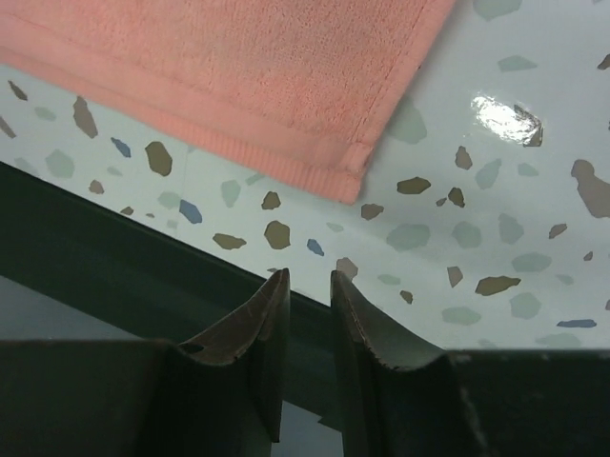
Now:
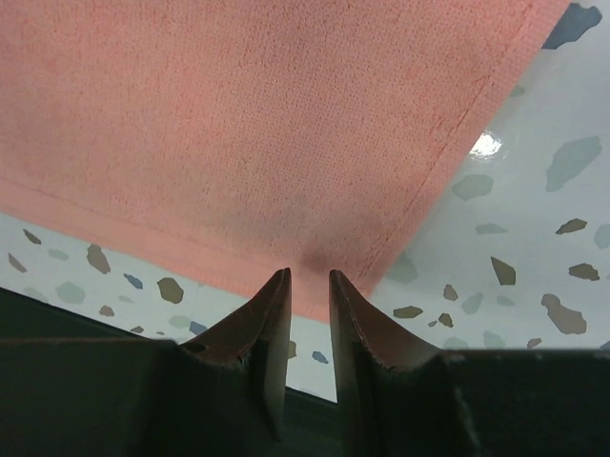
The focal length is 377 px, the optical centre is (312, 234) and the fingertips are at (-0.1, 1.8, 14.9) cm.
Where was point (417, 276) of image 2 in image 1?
[426, 134]
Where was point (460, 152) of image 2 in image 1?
out of view
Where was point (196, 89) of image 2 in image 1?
out of view
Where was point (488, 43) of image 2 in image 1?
out of view
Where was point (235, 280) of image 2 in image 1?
[224, 136]
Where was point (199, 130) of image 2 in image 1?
out of view
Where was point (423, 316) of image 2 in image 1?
[431, 191]
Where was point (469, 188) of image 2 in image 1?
[493, 3]
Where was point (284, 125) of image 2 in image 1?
out of view
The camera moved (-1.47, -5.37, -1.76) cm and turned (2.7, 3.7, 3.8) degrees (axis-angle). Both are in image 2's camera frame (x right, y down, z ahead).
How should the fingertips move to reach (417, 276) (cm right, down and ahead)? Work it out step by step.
In image 1: (426, 134)
Lens distortion: small
With the camera's turn undone = (426, 134) rotated by (-2.7, -3.7, -3.8) degrees = (393, 148)
Shift in y = 148 − 276 = -128 px
Pixels from centre = 148 − 234 = -86 px
Depth = (focal length × move down − pixels from centre × move ahead) / shift = (377 × (-5.37) − (-86) × (-1.76)) / (-128) = (-2024.49 − 151.36) / (-128) = -2175.85 / (-128) = 17.0 cm
Right of the camera = (x − centre x) × depth / focal length = (417 − 312) × 17.0 / 377 = 4.7 cm
Down from the camera = (y − centre y) × depth / focal length = (276 − 234) × 17.0 / 377 = 1.9 cm
Offset = (right, down, depth) − fingertips = (4.7, 1.9, 17.0) − (-0.1, 1.8, 14.9) = (4.8, 0.1, 2.1) cm
Would the fingertips close on that exact spot? maybe
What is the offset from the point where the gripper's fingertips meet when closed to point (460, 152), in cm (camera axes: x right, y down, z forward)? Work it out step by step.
In image 1: out of view, so can't triangulate
Depth ≈ 13.1 cm
Right of the camera = (x − centre x) × depth / focal length = (460 − 312) × 13.1 / 377 = 5.1 cm
Down from the camera = (y − centre y) × depth / focal length = (152 − 234) × 13.1 / 377 = -2.8 cm
Offset = (right, down, depth) − fingertips = (5.1, -2.8, 13.1) − (-0.1, 1.8, 14.9) = (5.2, -4.6, -1.8) cm
Would the fingertips close on that exact spot? no
